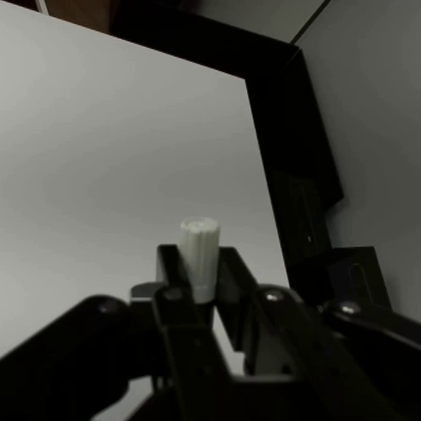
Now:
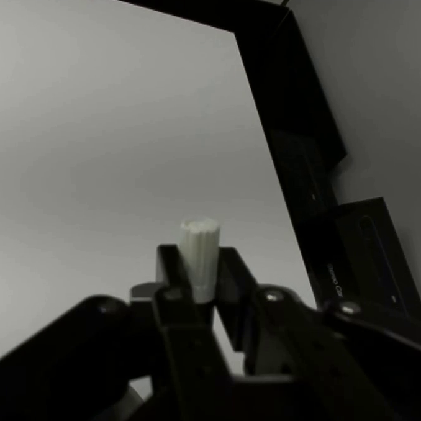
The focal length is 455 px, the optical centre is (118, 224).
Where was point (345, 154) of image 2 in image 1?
[342, 195]
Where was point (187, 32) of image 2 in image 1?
[199, 77]
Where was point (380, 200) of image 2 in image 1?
[371, 248]
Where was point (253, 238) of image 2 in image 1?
hidden
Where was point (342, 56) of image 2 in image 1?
[345, 101]
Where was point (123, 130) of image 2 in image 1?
[135, 175]
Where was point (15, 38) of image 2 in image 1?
[39, 82]
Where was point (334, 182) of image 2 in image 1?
[330, 223]
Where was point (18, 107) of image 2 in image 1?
[39, 151]
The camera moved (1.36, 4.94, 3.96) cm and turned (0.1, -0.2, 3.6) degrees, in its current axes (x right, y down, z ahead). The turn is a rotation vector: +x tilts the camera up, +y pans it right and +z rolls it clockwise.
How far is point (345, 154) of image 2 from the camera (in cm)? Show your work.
Same point in image 1: (342, 195)
Lens distortion: small
Without the rotation = (342, 195) rotated by (-0.1, 0.2, -3.6) degrees = (342, 182)
Shift in y = 182 − 154 = 28 px
Pixels from centre = 182 − 224 = -42 px
Depth = (focal length × move down − pixels from centre × move ahead) ÷ shift = (455 × 4.94 − (-42) × 3.96) ÷ 28 = (2247.7 − (-166.32)) ÷ 28 = 2414.02 ÷ 28 = 86.2 cm
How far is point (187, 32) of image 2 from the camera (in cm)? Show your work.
Same point in image 1: (199, 77)
Lens distortion: small
Without the rotation = (199, 77) rotated by (-0.1, 0.2, -3.6) degrees = (191, 73)
Shift in y = 73 − 32 = 41 px
Pixels from centre = 73 − 224 = -151 px
Depth = (focal length × move down − pixels from centre × move ahead) ÷ shift = (455 × 4.94 − (-151) × 3.96) ÷ 41 = (2247.7 − (-597.96)) ÷ 41 = 2845.66 ÷ 41 = 69.4 cm
